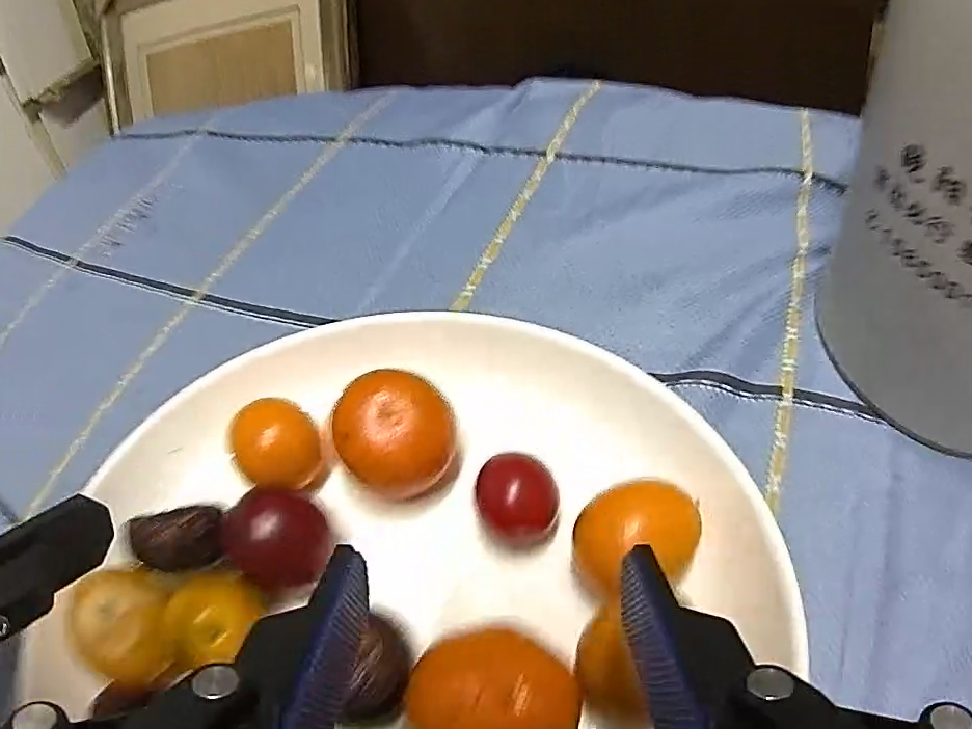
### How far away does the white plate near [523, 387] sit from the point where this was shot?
0.239 m.

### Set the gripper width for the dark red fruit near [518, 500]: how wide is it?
0.026 m.

